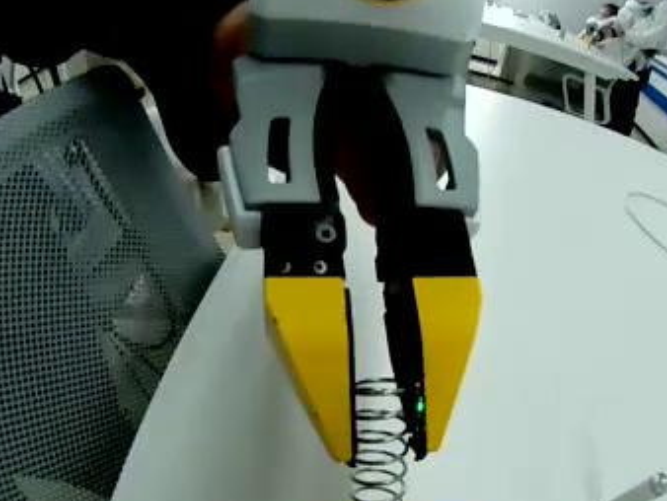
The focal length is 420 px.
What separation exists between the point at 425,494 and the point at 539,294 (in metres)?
0.184

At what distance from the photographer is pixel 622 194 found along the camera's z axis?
0.444 metres

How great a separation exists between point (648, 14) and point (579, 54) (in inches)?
26.04

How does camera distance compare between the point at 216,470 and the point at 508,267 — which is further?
the point at 508,267

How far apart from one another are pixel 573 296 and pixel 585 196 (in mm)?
197

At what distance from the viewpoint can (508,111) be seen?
0.605m

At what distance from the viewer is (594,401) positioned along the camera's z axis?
0.218 meters

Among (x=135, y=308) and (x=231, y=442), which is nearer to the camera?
(x=231, y=442)

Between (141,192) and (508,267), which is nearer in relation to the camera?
(141,192)

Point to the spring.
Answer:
(375, 464)

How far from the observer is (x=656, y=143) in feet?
9.179

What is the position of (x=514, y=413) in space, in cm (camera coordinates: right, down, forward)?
(10.5, 9.3, 21.2)

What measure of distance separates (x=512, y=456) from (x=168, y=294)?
0.242 meters

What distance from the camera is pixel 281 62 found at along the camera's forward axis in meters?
0.133

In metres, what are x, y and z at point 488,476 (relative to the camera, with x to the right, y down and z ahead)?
(0.080, 0.117, 0.183)

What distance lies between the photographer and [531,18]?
100.93 inches

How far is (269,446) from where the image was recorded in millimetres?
194

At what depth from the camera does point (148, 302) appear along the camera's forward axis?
0.847 ft
